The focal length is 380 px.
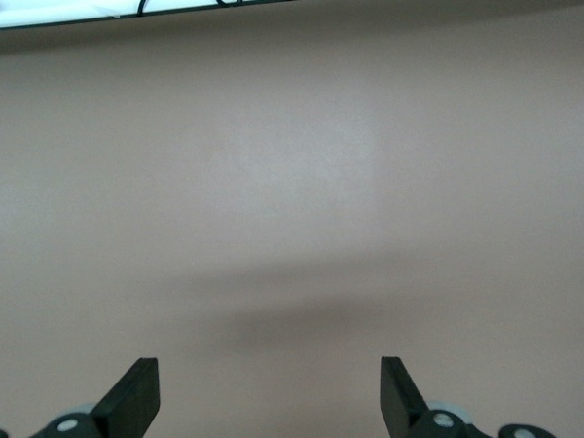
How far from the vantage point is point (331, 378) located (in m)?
0.55

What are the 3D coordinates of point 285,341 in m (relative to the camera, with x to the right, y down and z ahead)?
(-0.009, 0.179, 0.552)

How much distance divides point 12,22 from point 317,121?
0.46 meters

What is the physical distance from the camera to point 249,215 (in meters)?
0.55

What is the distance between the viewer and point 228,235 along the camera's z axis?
55.0cm

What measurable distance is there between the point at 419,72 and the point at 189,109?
1.101 ft

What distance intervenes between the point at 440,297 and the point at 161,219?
1.389ft

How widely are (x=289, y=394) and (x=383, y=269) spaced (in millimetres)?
231

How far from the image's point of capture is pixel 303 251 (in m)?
0.55

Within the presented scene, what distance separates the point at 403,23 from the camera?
540mm

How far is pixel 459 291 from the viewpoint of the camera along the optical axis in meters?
0.55

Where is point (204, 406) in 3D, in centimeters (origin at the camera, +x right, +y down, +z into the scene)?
(-13.0, 27.9, 55.6)

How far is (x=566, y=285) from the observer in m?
0.54

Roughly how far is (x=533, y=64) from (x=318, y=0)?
323 millimetres

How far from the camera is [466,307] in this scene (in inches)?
21.52

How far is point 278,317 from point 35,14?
22.12 inches

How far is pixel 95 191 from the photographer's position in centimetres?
55.2

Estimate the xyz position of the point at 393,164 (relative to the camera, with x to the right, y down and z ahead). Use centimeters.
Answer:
(14.7, -7.9, 54.4)
